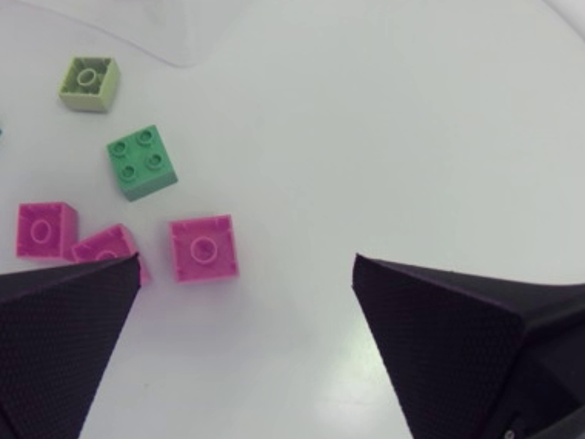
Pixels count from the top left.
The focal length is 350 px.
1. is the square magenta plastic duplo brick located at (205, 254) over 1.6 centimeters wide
Yes.
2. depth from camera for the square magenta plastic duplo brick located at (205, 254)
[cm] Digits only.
17
